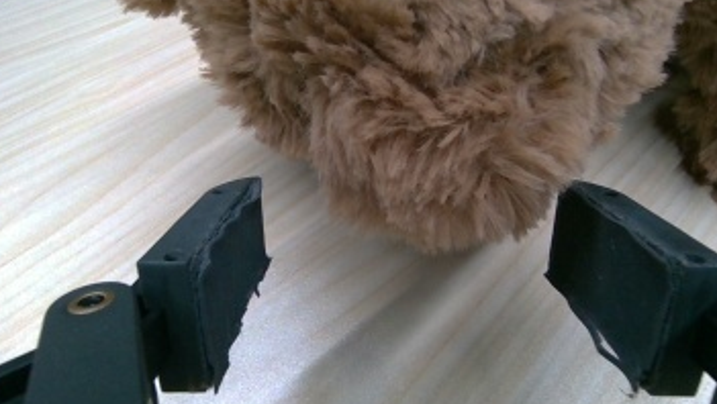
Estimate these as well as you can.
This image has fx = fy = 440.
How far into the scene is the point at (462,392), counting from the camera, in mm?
The camera is 116 mm from the point at (462,392).
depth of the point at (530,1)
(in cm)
Around 6.8 cm.
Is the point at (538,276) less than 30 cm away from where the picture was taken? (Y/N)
Y
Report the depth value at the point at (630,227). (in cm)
The depth is 7.3 cm.
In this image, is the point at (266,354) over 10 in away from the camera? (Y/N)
N
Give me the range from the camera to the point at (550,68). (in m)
Its depth is about 0.073 m.
